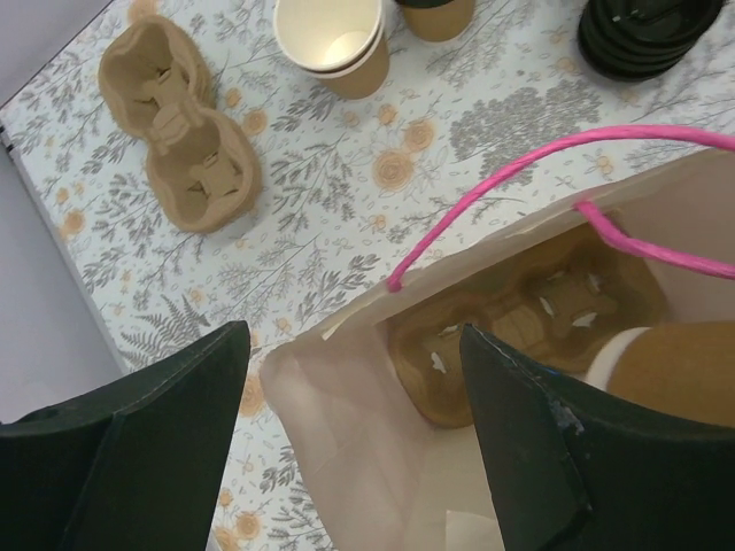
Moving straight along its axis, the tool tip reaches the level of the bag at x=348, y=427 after 8 mm.
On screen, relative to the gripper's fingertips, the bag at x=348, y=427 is lower.
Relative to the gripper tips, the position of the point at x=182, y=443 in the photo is lower.
